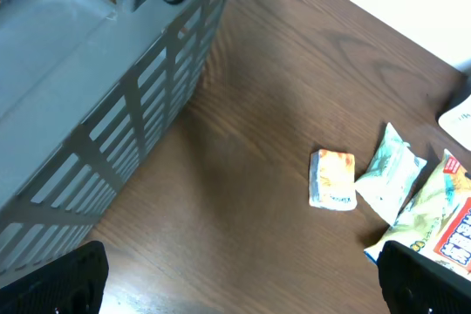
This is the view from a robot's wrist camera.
<question>How far forward, along the gripper's axis, is the yellow snack bag at (x=452, y=221) from the tips of the jaws? I need it in cm. Answer in a sentence.</question>
<answer>To be level with the yellow snack bag at (x=452, y=221), the gripper must still advance 21 centimeters.</answer>
<question>Test item: indicate whether the yellow snack bag at (x=452, y=221) is located left or right of the gripper. Answer in a sentence.</question>
<answer>In this image, the yellow snack bag at (x=452, y=221) sits on the gripper's right.</answer>
<question>What's the left-right separation from the fingertips to the grey slatted plastic basket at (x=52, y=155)? I need it in cm. Answer in a sentence.</question>
<answer>The arm's lateral step to align the jaws with the grey slatted plastic basket is 6 centimeters left.</answer>
<question>From the wrist camera's point of view, how high or low is the grey slatted plastic basket relative to the gripper's aim? I need it in cm. Answer in a sentence.</question>
<answer>Viewed through the wrist-mounted camera, the grey slatted plastic basket is displaced vertically from the gripper's boresight by 4 centimeters up.</answer>
